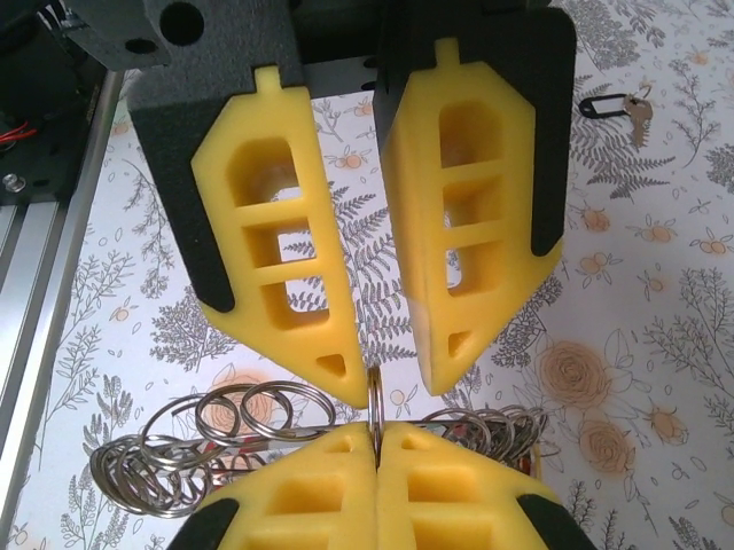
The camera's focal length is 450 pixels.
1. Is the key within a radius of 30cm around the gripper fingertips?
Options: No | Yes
No
